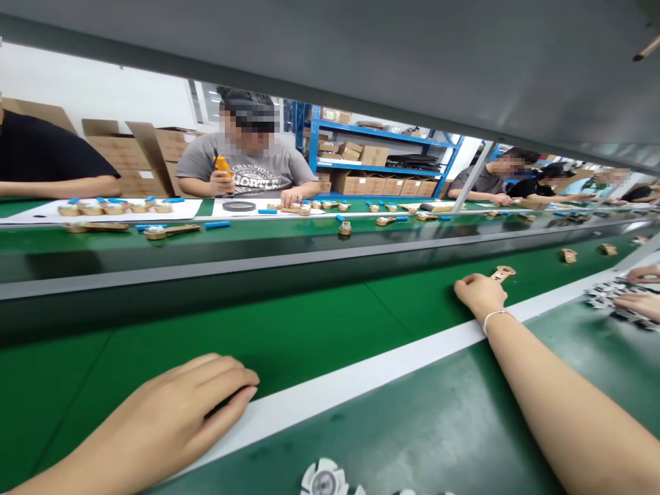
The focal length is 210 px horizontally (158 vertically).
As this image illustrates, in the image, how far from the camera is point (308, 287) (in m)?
0.46

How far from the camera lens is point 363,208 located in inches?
40.45

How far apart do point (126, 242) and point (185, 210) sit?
0.728 ft

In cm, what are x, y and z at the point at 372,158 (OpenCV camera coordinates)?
(48.0, -133.4, 236.0)

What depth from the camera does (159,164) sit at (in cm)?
183.2

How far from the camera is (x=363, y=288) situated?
45.1 centimetres

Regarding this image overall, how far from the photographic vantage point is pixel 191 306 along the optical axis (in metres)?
0.38

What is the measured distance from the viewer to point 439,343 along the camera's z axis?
0.31 m

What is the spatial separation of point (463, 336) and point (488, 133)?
1.06m

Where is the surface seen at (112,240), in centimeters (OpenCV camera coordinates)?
(-57.5, -2.7, 62.3)

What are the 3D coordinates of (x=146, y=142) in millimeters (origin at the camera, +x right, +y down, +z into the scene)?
(-1326, -1020, 1667)

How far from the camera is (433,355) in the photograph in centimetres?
29.2

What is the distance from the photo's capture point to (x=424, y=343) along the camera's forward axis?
312 mm

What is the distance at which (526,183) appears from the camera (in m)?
1.97

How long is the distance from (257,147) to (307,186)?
0.971ft
